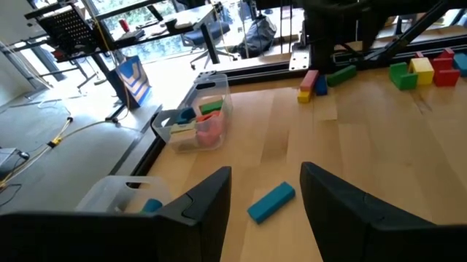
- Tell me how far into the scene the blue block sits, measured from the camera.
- 13.9 inches
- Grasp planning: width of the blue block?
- 1.0 inches
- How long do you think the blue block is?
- 3.1 inches
